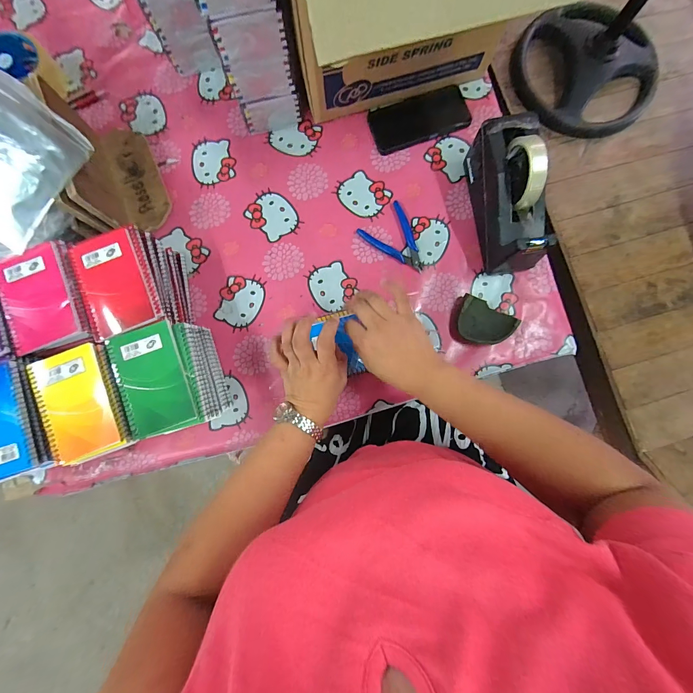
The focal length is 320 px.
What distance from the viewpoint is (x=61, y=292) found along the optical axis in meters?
0.419

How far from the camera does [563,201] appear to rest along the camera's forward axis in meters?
0.877

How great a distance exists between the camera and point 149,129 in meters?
0.549

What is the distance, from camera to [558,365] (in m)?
1.203

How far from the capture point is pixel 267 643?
0.194 meters

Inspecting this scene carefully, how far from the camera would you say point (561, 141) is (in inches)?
34.69

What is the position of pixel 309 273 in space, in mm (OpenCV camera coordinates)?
(-60, -119, 529)

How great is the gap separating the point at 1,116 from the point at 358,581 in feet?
2.144

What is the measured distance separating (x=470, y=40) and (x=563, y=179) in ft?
1.892

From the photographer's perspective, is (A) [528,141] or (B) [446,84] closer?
(A) [528,141]

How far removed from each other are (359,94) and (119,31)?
0.450 m

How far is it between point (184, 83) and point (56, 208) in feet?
1.068

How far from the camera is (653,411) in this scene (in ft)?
2.727

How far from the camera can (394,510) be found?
9.36 inches

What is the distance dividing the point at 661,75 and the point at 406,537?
1.419 m

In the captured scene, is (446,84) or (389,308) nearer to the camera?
(389,308)

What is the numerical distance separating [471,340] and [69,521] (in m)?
1.441

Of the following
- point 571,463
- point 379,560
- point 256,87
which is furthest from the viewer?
point 256,87

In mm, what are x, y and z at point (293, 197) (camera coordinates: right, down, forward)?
(-89, -250, 540)

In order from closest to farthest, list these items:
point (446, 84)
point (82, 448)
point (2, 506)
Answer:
point (82, 448) → point (446, 84) → point (2, 506)

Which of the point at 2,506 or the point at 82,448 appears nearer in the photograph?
the point at 82,448

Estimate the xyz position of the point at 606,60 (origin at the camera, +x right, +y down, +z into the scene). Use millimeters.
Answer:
(675, -743, 834)

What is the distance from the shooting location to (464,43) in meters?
0.474
